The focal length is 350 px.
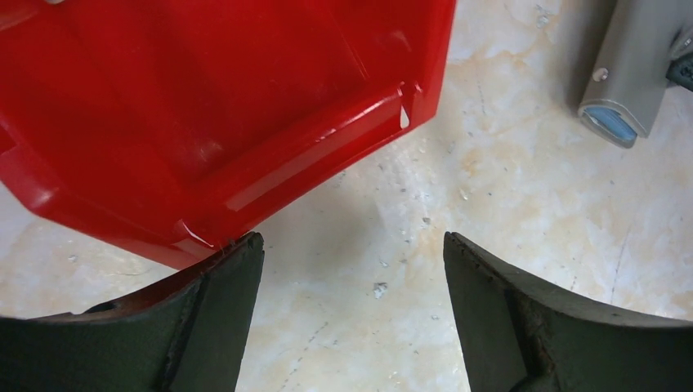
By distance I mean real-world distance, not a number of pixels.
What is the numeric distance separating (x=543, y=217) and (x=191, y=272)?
7.67 inches

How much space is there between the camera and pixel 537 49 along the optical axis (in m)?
0.192

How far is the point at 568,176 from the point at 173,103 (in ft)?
0.709

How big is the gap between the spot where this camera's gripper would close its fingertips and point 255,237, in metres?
0.040

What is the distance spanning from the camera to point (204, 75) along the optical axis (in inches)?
5.88

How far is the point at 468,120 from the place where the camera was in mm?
188

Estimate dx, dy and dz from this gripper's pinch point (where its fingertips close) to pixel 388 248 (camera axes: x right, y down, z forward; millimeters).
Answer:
(19, 8, 37)

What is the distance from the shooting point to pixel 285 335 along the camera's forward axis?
179 mm

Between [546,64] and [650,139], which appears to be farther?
[650,139]

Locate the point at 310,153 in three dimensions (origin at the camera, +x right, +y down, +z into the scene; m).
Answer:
(-0.015, -0.015, 0.127)

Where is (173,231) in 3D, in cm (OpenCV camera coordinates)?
(-6.0, 1.2, 11.8)

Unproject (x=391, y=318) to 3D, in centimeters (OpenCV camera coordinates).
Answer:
(2.1, 6.7, 19.3)

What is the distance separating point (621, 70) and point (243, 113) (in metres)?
0.186

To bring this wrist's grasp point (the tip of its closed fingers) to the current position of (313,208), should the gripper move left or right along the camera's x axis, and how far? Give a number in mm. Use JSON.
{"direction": "left", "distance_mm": 19}

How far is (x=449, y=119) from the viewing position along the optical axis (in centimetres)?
18.5

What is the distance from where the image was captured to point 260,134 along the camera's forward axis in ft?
0.512

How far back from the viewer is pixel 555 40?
19.4cm

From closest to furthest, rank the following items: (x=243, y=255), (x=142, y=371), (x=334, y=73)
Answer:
(x=142, y=371) → (x=243, y=255) → (x=334, y=73)

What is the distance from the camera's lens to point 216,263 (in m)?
0.108

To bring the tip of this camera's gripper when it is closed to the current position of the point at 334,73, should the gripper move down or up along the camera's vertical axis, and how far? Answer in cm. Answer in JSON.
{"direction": "up", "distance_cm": 7.6}

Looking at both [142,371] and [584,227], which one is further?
[584,227]

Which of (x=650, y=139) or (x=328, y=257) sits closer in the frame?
(x=328, y=257)

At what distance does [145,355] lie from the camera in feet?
0.222

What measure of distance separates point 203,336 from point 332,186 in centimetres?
9.6

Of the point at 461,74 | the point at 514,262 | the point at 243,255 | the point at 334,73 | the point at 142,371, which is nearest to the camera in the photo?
the point at 142,371

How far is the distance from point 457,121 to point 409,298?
0.099 meters

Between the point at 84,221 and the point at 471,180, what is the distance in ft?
0.559
